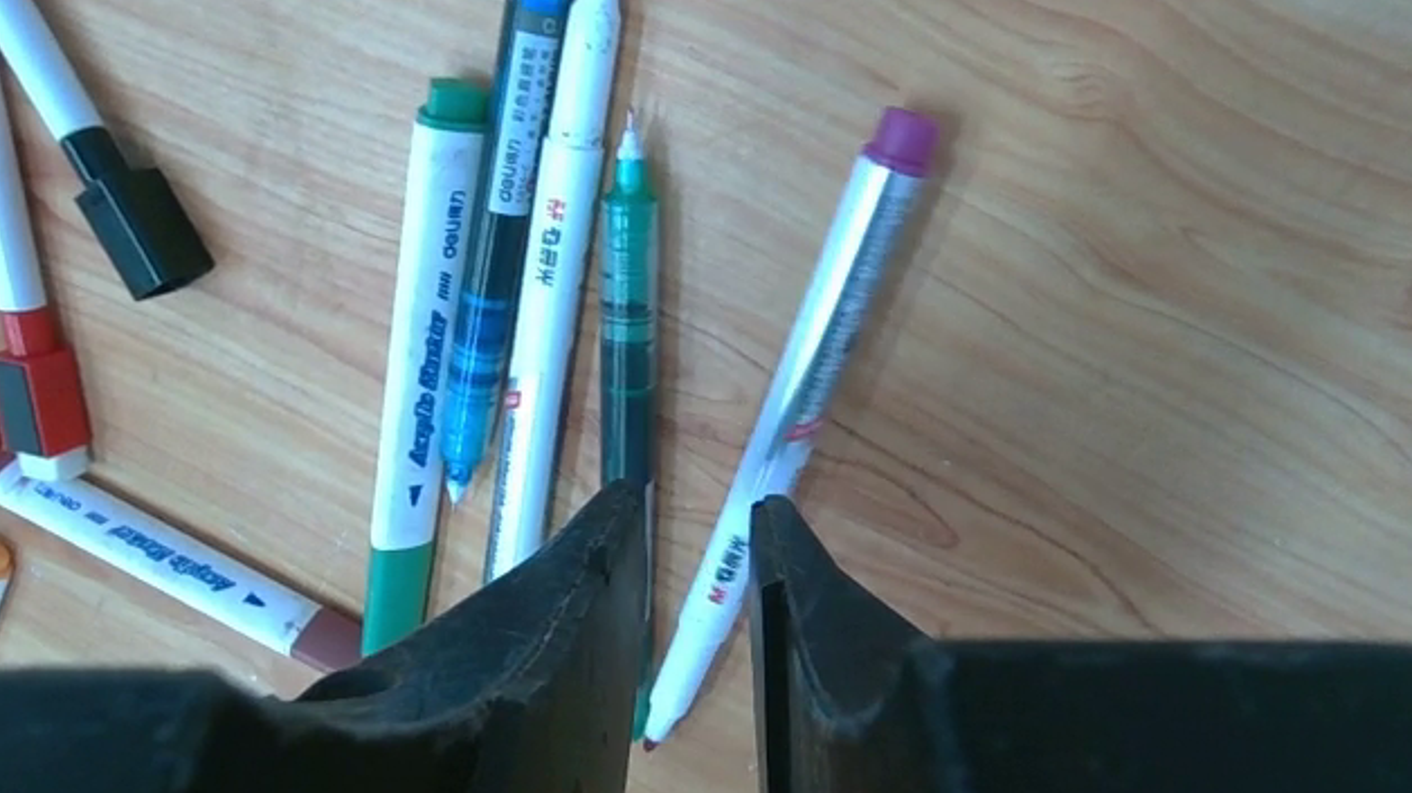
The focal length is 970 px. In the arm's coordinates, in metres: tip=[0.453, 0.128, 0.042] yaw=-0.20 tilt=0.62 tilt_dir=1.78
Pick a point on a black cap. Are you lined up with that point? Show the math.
Black cap: pixel (142, 232)
Going straight down, the gripper lands at: (741, 448)
Error right in the picture ≈ -0.118 m
Error up in the picture ≈ 0.037 m
Picture right, in the arm's axes = (cos(yaw), sin(yaw)) = (cos(-0.20), sin(-0.20)) = (0.980, -0.199)
Picture up, in the arm's axes = (-sin(yaw), cos(yaw)) = (0.199, 0.980)
Move = error right × picture right + error up × picture up = -0.118 × (0.980, -0.199) + 0.037 × (0.199, 0.980) = (-0.108, 0.060) m
New position = tip + move = (0.453, 0.128) + (-0.108, 0.060) = (0.345, 0.188) m
Distance to move = √((-0.108)² + 0.060²) = 0.124 m
Lined up (within 0.02 m)? 0.124 ≥ 0.02, so no
